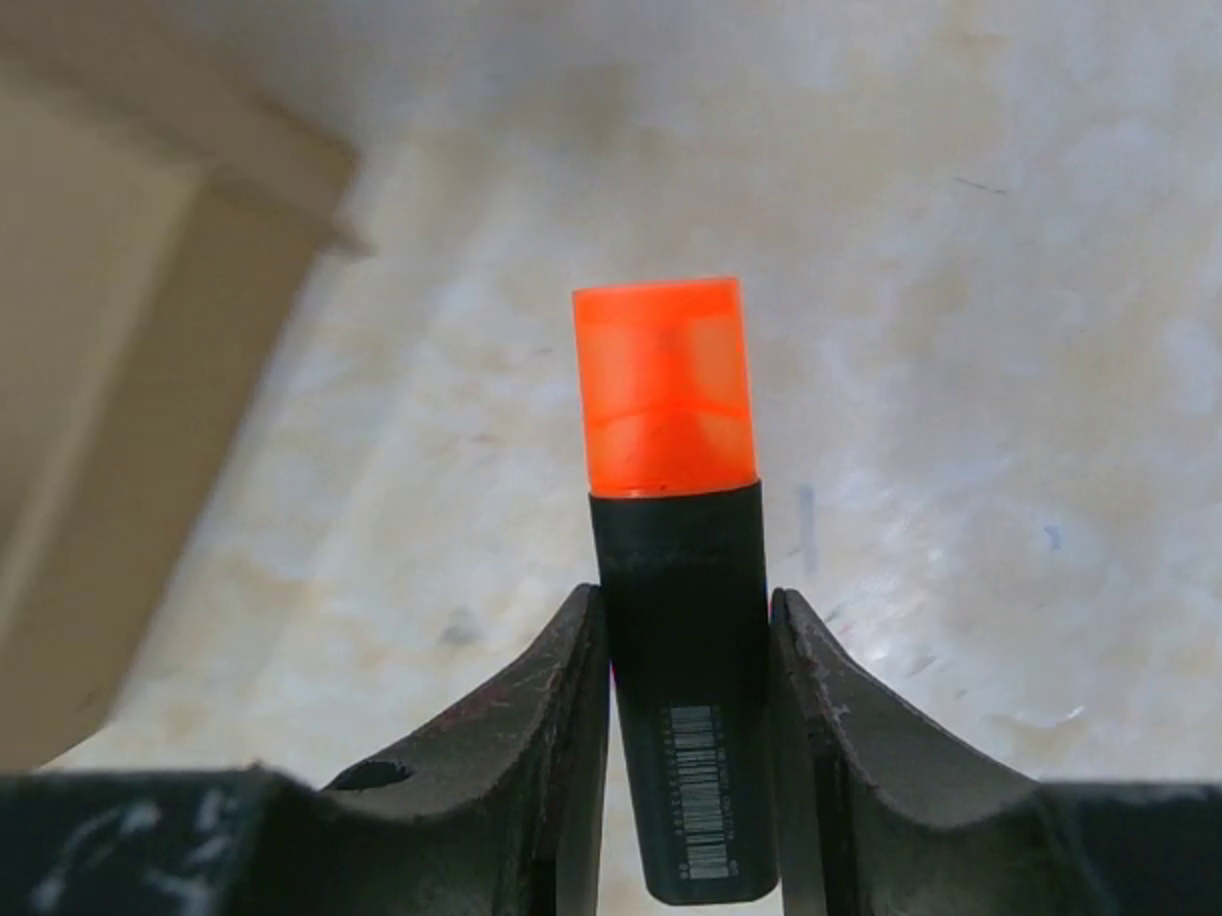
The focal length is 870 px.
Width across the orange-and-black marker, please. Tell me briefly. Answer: roughly 2.5 cm
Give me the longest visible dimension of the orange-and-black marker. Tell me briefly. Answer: About 10.1 cm, I think.
